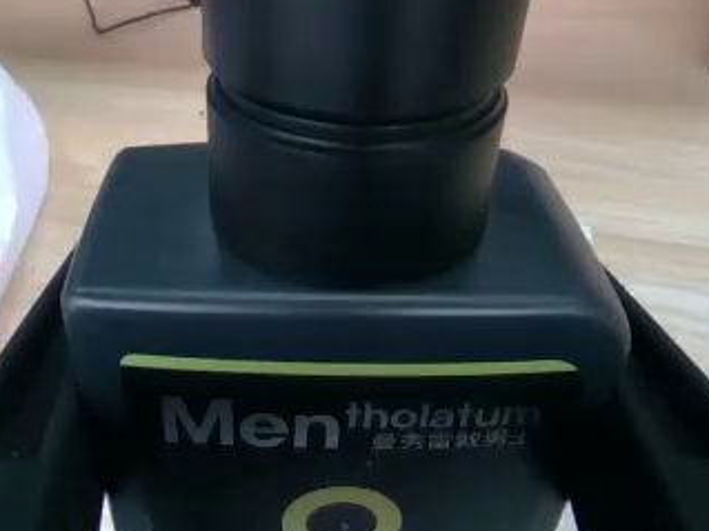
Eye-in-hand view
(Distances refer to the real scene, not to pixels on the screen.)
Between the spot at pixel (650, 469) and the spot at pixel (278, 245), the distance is 4.8 cm.
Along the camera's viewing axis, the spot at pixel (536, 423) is 9.1 cm out.
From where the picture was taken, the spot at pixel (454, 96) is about 7.5 cm away.
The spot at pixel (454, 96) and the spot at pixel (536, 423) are 4.1 cm apart.
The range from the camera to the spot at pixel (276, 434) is 8.8 cm.
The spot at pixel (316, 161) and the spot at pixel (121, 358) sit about 3.2 cm from each other.
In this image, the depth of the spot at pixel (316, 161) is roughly 7.6 cm.
